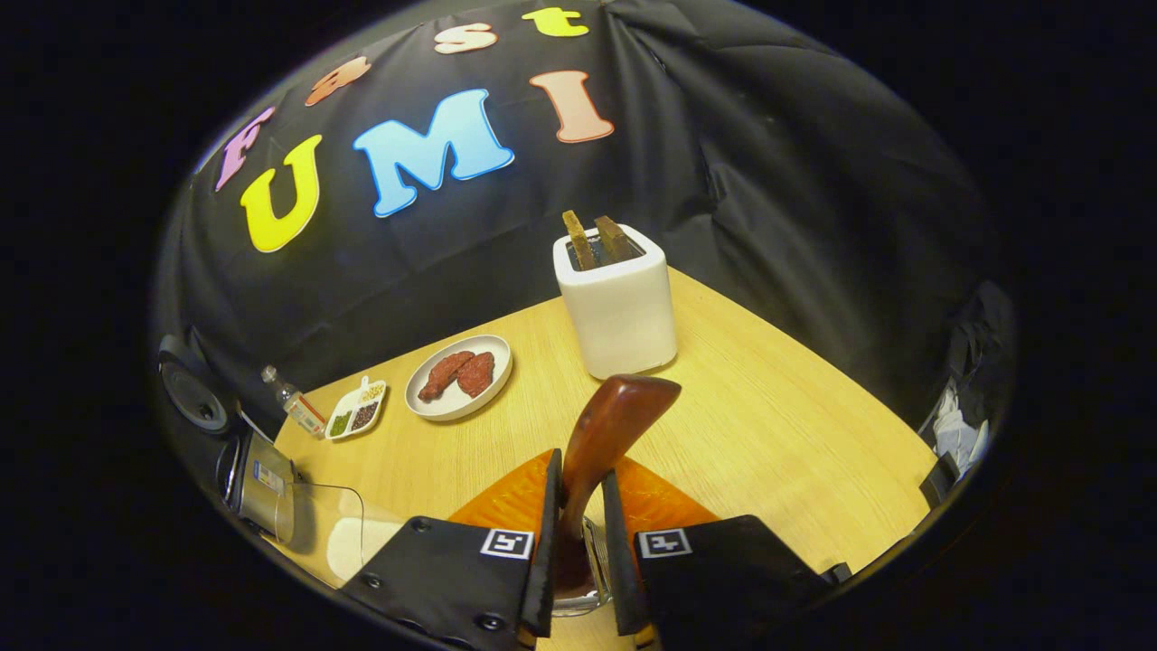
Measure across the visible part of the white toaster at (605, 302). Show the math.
Actual size ≈ 11.4 cm
Edges: (568, 311), (669, 289)
Size in pixels = sqrt((669 - 568)^2 + (311 - 289)^2) = 103 px
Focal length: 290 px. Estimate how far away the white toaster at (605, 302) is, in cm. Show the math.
Depth = focal length * actual size / size in pixels = 290 * 11.4 / 103 = 32.1 cm
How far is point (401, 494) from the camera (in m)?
0.268
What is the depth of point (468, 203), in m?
0.612
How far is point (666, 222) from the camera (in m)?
0.770
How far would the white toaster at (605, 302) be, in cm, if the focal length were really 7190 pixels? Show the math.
Depth = focal length * actual size / size in pixels = 7190 * 11.4 / 103 = 795.8 cm
